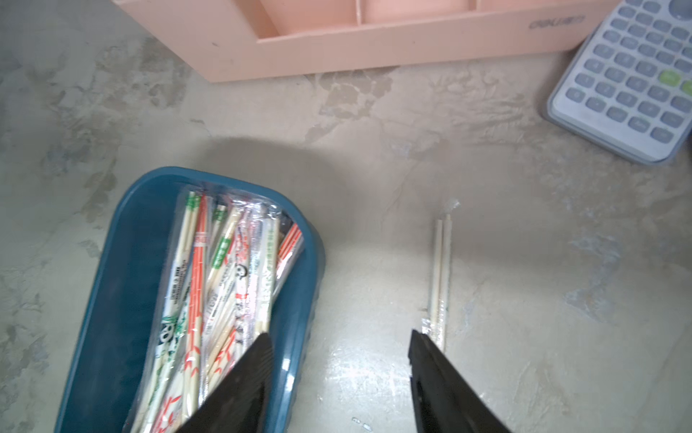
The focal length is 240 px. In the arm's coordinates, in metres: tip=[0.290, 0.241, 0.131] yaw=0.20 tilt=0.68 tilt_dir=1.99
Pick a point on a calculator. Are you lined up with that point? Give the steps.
Calculator: pixel (621, 98)
Where the gripper would land, going straight down: (366, 308)
Gap right in the picture ~ 0.182 m
Gap up in the picture ~ 0.140 m
Picture right, in the arm's axes = (cos(yaw), sin(yaw)) = (cos(0.20), sin(0.20)) = (0.980, 0.199)
Picture up, in the arm's axes = (-sin(yaw), cos(yaw)) = (-0.199, 0.980)
Move = gap right * picture right + gap up * picture up = 0.182 * (0.980, 0.199) + 0.140 * (-0.199, 0.980) = (0.150, 0.173) m
Target = tip + move = (0.290, 0.241) + (0.150, 0.173) = (0.440, 0.414) m
Length of the move = sqrt(0.150**2 + 0.173**2) = 0.229 m
Lined up (within 0.02 m)? 0.229 >= 0.02, so no
